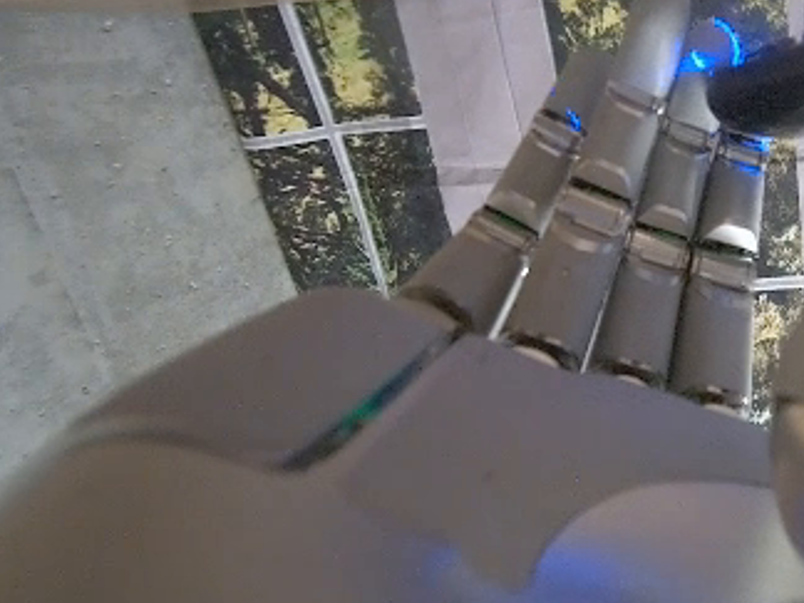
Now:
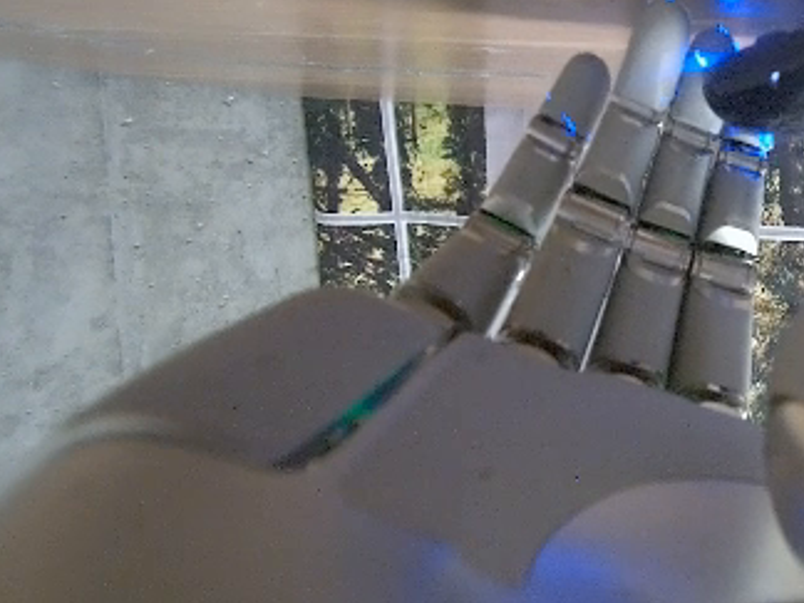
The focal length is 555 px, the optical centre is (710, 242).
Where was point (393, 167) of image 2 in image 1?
[311, 78]
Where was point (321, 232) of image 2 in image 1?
[253, 158]
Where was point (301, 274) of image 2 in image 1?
[244, 205]
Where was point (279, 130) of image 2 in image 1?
[176, 54]
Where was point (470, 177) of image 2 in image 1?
[395, 75]
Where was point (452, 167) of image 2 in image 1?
[374, 67]
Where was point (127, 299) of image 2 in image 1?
[62, 251]
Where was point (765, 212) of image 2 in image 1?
hidden
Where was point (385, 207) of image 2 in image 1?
[314, 122]
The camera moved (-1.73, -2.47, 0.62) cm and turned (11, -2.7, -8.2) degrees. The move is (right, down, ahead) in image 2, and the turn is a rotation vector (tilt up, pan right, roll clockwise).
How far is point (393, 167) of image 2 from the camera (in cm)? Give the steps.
Same point in image 1: (311, 78)
Lens distortion: small, but non-square pixels can throw off triangulation
Depth ≈ 65.3 cm
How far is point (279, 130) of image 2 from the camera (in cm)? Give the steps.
Same point in image 1: (176, 54)
Lens distortion: small, but non-square pixels can throw off triangulation
Depth ≈ 63.6 cm
